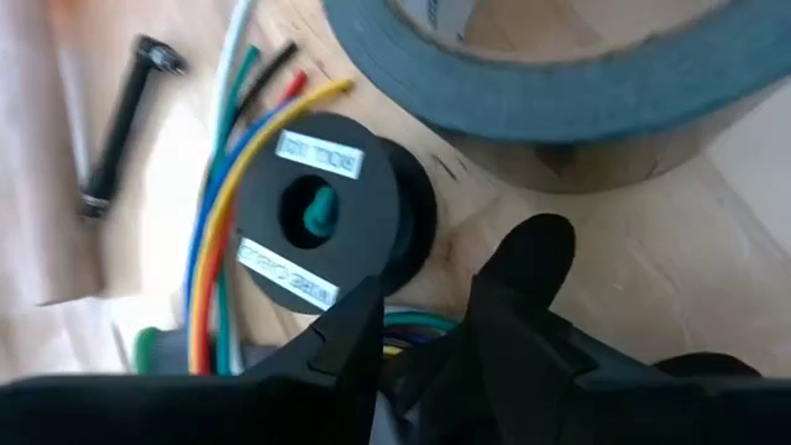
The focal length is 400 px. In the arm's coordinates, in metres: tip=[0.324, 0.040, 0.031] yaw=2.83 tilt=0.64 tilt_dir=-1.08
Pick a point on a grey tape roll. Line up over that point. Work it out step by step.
Grey tape roll: at (558, 74)
Spot straight below the gripper: (469, 279)
Gap right in the picture: about 0.036 m
Gap up in the picture: about 0.037 m
Picture right, in the arm's axes = (cos(yaw), sin(yaw)) = (cos(2.83), sin(2.83)) = (-0.952, 0.307)
Picture up, in the arm's axes = (-sin(yaw), cos(yaw)) = (-0.307, -0.952)
Move = gap right * picture right + gap up * picture up = 0.036 * (-0.952, 0.307) + 0.037 * (-0.307, -0.952) = (-0.046, -0.024) m
Goal = tip + move = (0.324, 0.040) + (-0.046, -0.024) = (0.278, 0.016) m
Distance to move = sqrt((-0.046)^2 + (-0.024)^2) = 0.052 m
Already lined up (within 0.02 m)? 0.052 >= 0.02, so no
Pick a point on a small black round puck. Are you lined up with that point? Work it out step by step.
Small black round puck: at (329, 223)
Spot straight below the gripper: (469, 279)
Gap right in the picture: about -0.038 m
Gap up in the picture: about 0.018 m
Picture right, in the arm's axes = (cos(yaw), sin(yaw)) = (cos(2.83), sin(2.83)) = (-0.952, 0.307)
Picture up, in the arm's axes = (-sin(yaw), cos(yaw)) = (-0.307, -0.952)
Move = gap right * picture right + gap up * picture up = -0.038 * (-0.952, 0.307) + 0.018 * (-0.307, -0.952) = (0.031, -0.029) m
Goal = tip + move = (0.324, 0.040) + (0.031, -0.029) = (0.355, 0.011) m
Distance to move = sqrt(0.031^2 + (-0.029)^2) = 0.042 m
Lined up (within 0.02 m)? 0.042 >= 0.02, so no
